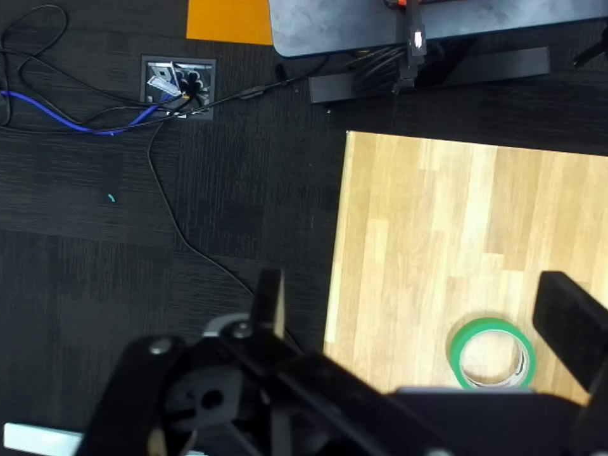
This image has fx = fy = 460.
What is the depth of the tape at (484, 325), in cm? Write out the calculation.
True size ~ 10.3 cm
Edges: (447, 354), (533, 351)
Size in the image = sqrt((533 - 447)**2 + (354 - 351)**2) = 86 px
Depth = focal length * true size / size in the image = 460 * 10.3 / 86 = 55.1 cm
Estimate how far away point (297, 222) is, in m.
1.365
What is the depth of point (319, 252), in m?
1.368
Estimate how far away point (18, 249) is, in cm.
146.6
